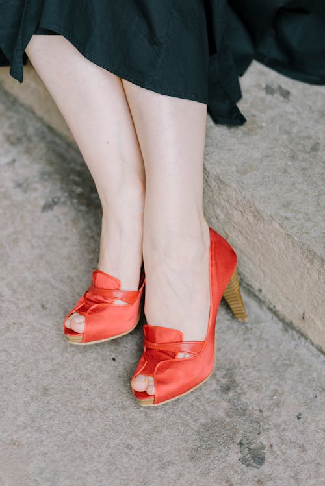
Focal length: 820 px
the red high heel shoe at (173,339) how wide 8.7 centimetres
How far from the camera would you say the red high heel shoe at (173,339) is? 97.0 centimetres
